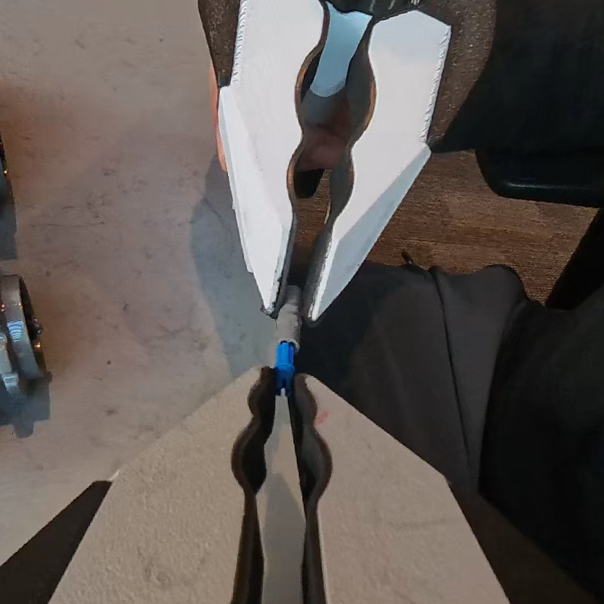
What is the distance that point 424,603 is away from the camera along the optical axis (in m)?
0.068

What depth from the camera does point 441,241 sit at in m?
1.411

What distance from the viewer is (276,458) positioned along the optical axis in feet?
0.595

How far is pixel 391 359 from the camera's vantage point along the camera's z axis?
351 mm

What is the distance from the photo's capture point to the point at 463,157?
167.0cm

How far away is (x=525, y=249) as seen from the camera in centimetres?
147.2

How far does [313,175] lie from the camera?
0.935ft

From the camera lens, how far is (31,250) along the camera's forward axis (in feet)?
0.700

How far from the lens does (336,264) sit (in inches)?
6.56
